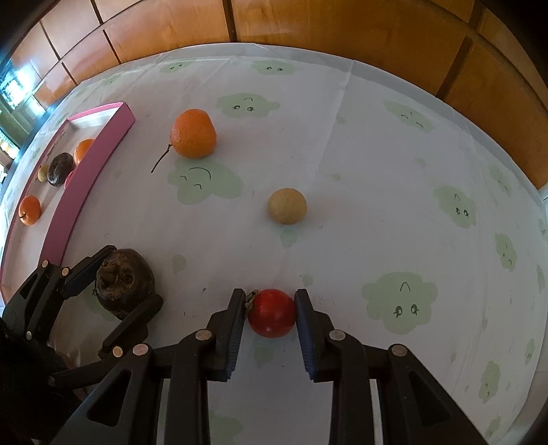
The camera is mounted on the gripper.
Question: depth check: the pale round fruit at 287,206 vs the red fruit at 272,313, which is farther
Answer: the pale round fruit

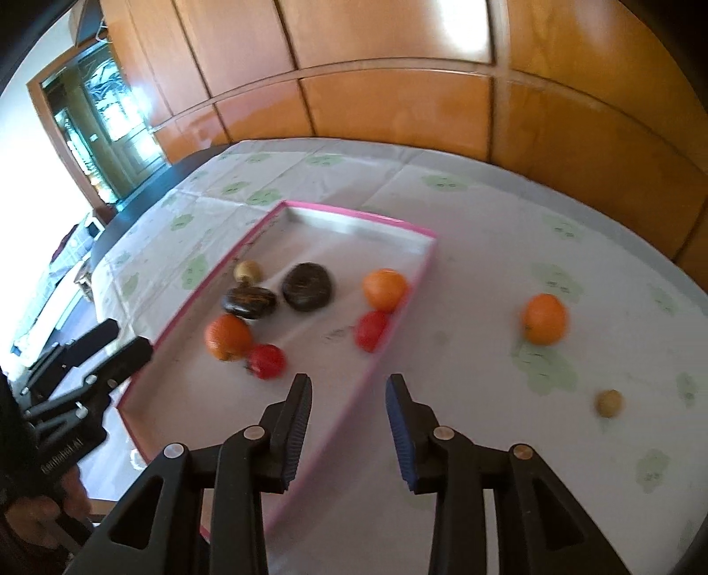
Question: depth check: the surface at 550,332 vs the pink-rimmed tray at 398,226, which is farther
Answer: the pink-rimmed tray at 398,226

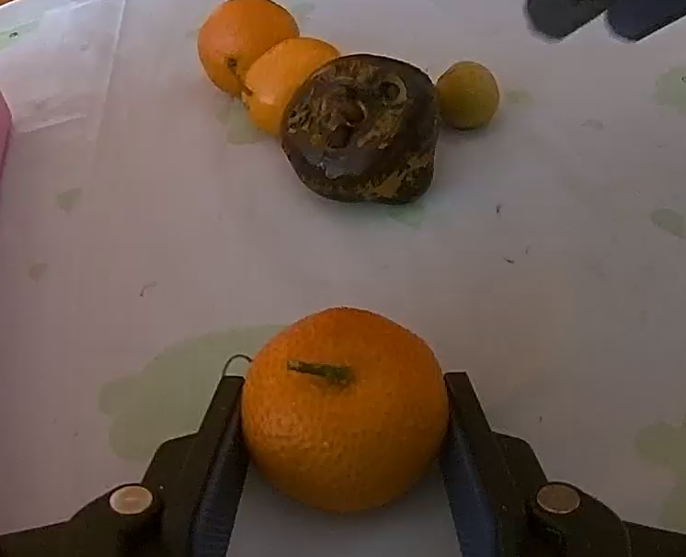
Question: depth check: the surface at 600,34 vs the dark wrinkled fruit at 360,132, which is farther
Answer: the surface at 600,34

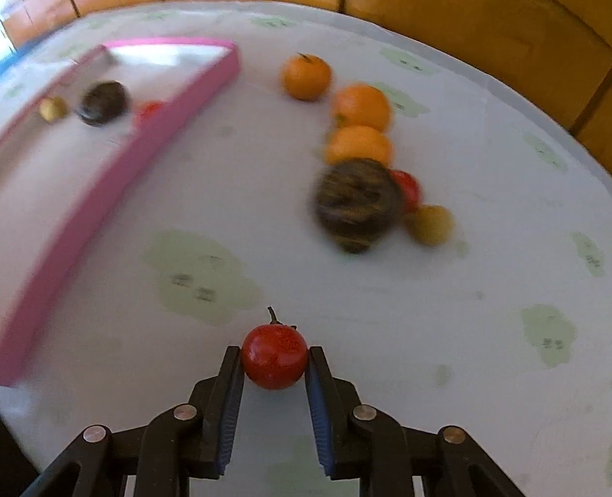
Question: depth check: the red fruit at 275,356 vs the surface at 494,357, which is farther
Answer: the surface at 494,357

